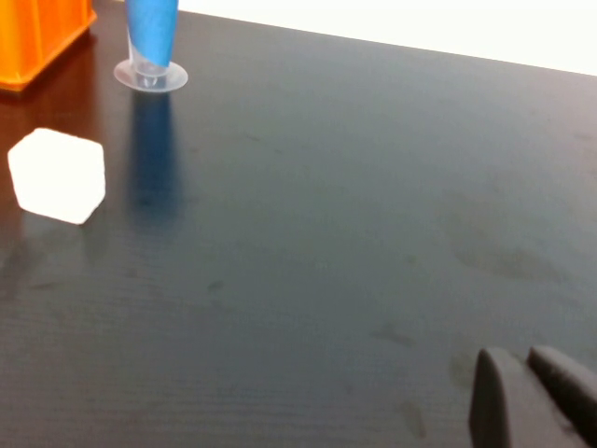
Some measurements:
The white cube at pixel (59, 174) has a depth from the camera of 0.267 m.
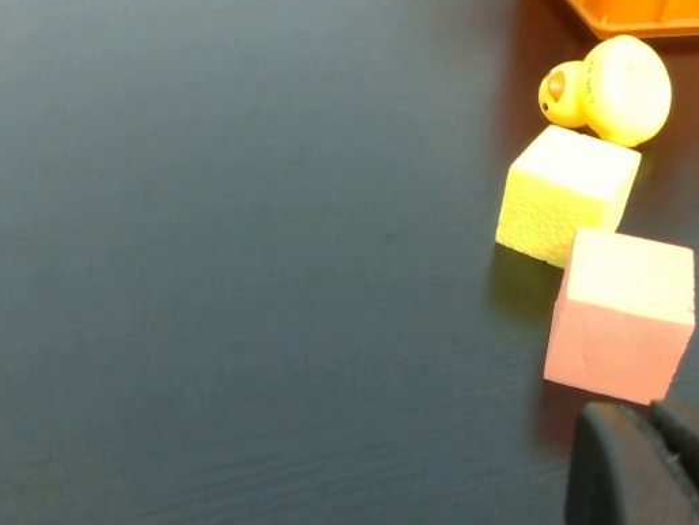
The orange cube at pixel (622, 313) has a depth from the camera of 0.228 m.
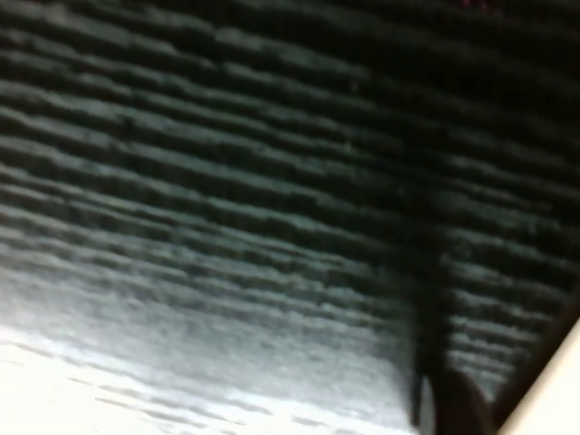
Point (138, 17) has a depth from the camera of 0.118 m.
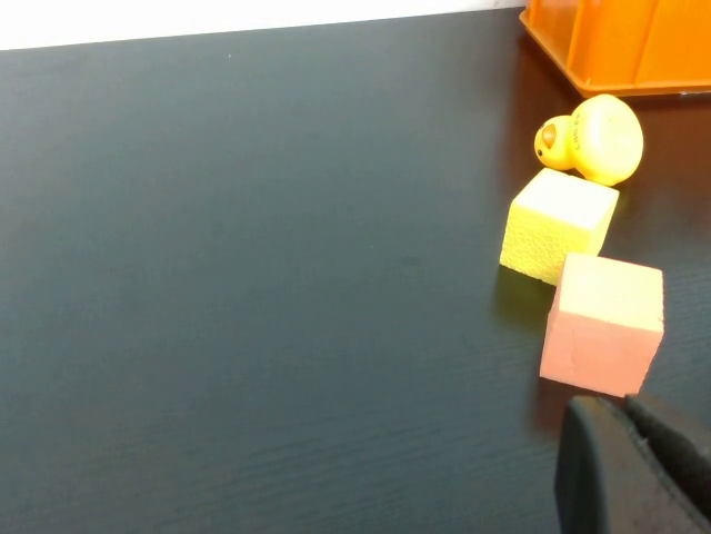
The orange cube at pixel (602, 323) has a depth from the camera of 0.224 m.
